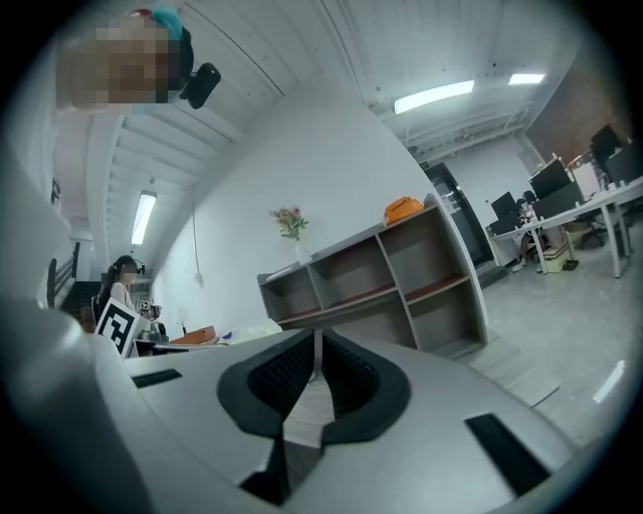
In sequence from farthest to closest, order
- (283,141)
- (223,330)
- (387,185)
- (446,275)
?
(223,330) > (283,141) > (387,185) > (446,275)

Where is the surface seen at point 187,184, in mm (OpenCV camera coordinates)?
(-1787, -946, 1521)

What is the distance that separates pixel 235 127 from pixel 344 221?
1.482m

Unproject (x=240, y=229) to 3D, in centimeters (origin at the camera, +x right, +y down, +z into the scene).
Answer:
(-60.4, -19.2, 104.8)

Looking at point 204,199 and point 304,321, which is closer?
point 304,321

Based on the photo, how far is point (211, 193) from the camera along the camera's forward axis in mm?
1305

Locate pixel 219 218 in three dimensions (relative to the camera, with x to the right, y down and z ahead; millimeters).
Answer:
(-908, -327, 1185)

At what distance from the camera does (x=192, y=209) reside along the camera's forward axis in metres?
1.480

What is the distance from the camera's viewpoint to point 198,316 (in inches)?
49.96

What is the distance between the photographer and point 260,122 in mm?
1117

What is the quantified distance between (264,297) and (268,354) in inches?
29.82

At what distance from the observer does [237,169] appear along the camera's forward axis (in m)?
1.154

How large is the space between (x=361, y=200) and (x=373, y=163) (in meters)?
0.221

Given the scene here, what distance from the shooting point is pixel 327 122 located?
0.826 metres

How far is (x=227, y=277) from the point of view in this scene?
1078mm

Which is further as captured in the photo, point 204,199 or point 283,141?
point 204,199

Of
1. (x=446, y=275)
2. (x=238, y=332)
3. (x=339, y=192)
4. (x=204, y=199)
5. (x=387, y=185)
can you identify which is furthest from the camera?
(x=204, y=199)

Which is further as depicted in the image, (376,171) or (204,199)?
(204,199)

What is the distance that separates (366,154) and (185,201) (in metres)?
2.336

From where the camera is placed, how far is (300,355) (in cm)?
8.9

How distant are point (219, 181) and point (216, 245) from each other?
671 millimetres

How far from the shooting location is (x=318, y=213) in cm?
79.8

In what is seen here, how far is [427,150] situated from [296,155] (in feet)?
10.708
